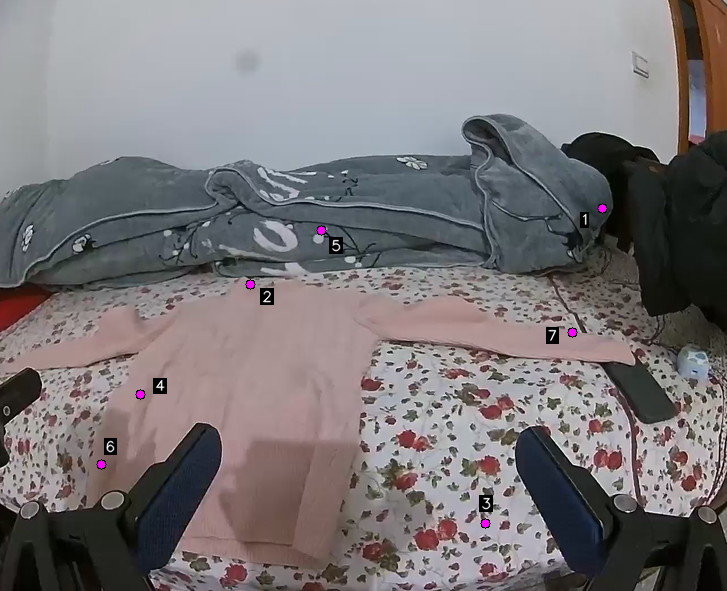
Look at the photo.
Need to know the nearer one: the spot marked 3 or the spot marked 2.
The spot marked 3
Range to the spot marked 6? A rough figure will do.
270 millimeters
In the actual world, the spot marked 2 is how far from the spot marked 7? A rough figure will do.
565 millimeters
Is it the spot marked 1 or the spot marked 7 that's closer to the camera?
The spot marked 7
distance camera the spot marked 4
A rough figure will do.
361 millimeters
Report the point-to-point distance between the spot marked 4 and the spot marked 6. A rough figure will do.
110 millimeters
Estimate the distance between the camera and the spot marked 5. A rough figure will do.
713 millimeters
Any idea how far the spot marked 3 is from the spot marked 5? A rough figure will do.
610 millimeters
